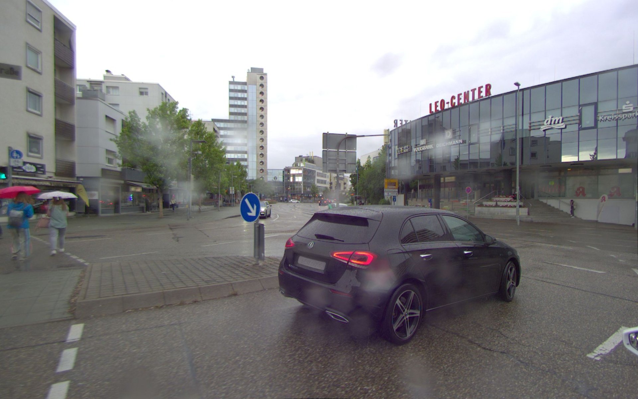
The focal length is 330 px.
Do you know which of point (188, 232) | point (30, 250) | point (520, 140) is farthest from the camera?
point (520, 140)

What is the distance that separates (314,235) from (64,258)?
800 centimetres

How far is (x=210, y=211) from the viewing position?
6.36 metres

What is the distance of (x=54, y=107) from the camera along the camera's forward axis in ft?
83.3

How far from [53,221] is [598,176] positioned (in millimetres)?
39970

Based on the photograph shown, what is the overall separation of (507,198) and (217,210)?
33860 millimetres

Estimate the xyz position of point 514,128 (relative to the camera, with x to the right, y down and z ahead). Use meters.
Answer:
(18.22, -6.64, 30.84)

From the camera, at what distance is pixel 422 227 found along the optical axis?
403 centimetres

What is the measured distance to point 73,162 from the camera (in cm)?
2601

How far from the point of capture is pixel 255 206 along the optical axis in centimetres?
690

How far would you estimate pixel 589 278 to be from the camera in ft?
22.2

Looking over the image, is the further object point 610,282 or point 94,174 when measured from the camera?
point 94,174

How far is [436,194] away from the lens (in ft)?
143

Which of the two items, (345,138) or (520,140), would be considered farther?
(520,140)

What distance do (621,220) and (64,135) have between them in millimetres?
47483

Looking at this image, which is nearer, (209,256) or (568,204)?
(209,256)

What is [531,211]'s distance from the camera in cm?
3207

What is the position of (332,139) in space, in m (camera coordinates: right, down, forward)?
(0.73, -3.84, 21.06)

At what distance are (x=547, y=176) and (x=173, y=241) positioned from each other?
3664cm

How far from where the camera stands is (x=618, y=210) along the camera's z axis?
97.9ft

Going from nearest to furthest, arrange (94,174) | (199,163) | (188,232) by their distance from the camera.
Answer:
(188,232), (94,174), (199,163)

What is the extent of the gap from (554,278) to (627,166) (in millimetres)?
32386

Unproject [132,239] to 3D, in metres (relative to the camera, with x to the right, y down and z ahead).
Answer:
(-6.41, 1.24, 11.11)
